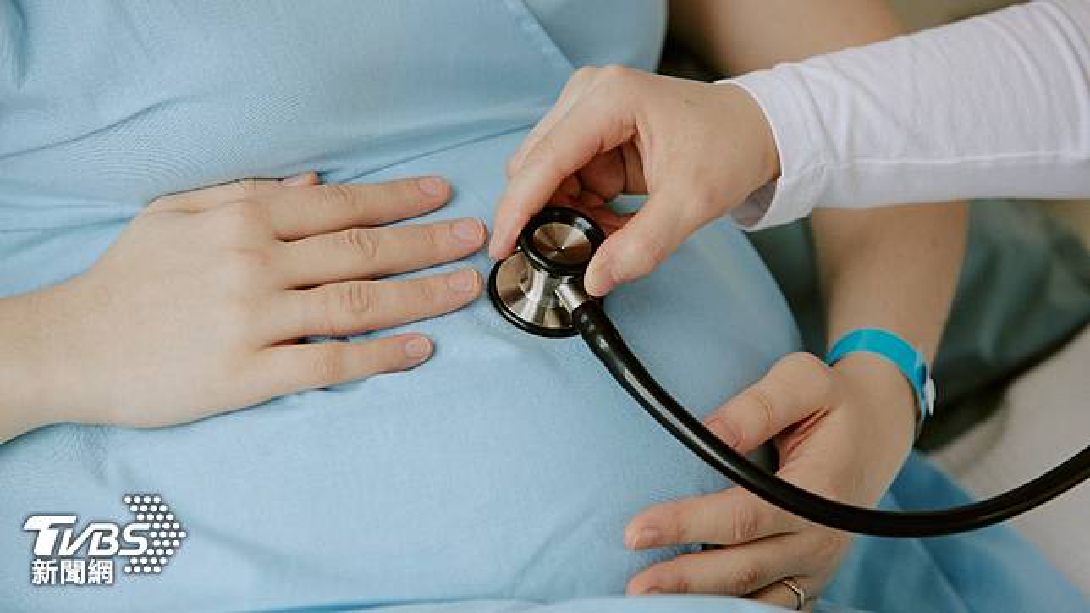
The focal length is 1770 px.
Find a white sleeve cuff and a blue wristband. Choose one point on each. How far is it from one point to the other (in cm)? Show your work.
White sleeve cuff: at (791, 154), depth ≈ 68.6 cm
Blue wristband: at (894, 356), depth ≈ 77.9 cm
Difference across the image ≈ 10.0 cm
Depth difference = 77.9 - 68.6 = 9.3 cm
Straight-line distance = √(difference across the image² + depth difference²) = √(10.0² + 9.3²) = 13.7 cm
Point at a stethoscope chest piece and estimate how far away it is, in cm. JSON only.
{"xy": [544, 271], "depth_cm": 67.8}
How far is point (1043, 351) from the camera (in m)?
0.883
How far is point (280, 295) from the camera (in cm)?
69.8
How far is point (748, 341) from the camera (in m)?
0.753
